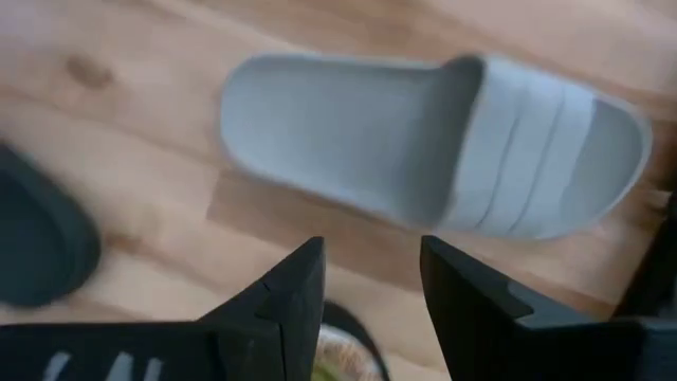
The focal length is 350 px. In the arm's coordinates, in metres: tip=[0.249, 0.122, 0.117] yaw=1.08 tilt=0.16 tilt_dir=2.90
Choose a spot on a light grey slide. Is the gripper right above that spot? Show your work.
Light grey slide: at (476, 144)
Where the gripper would land: (368, 182)
Error right in the picture ≈ 0.051 m
Error up in the picture ≈ 0.028 m
Picture right, in the arm's axes = (cos(yaw), sin(yaw)) = (cos(1.08), sin(1.08)) = (0.471, 0.882)
Picture up, in the arm's axes = (-sin(yaw), cos(yaw)) = (-0.882, 0.471)
Move = error right × picture right + error up × picture up = 0.051 × (0.471, 0.882) + 0.028 × (-0.882, 0.471) = (-0.001, 0.058) m
New position = tip + move = (0.249, 0.122) + (-0.001, 0.058) = (0.248, 0.180) m
Distance to move = √((-0.001)² + 0.058²) = 0.058 m
Lined up (within 0.02 m)? 0.058 ≥ 0.02, so no
